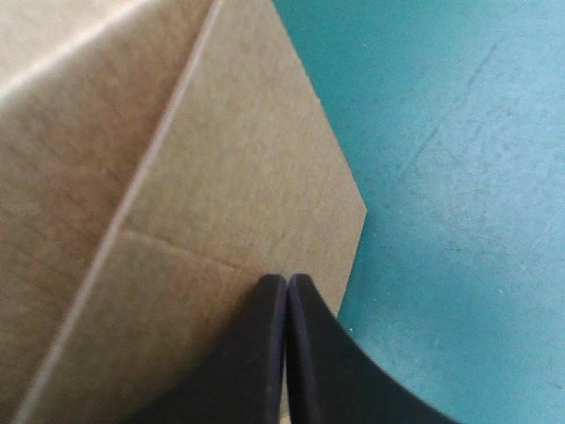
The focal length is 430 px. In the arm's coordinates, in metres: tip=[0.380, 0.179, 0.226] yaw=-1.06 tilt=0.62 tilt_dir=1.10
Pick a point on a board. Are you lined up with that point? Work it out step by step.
Board: pixel (177, 193)
Where the gripper would land if it went straight down: (371, 281)
Error right in the picture ≈ -0.003 m
Error up in the picture ≈ 0.026 m
Picture right, in the arm's axes = (cos(yaw), sin(yaw)) = (cos(-1.06), sin(-1.06)) = (0.489, -0.872)
Picture up, in the arm's axes = (-sin(yaw), cos(yaw)) = (0.872, 0.489)
Move = error right × picture right + error up × picture up = -0.003 × (0.489, -0.872) + 0.026 × (0.872, 0.489) = (0.021, 0.015) m
New position = tip + move = (0.380, 0.179) + (0.021, 0.015) = (0.401, 0.194) m
Distance to move = √(0.021² + 0.015²) = 0.026 m
Lined up (within 0.02 m)? 0.026 ≥ 0.02, so no
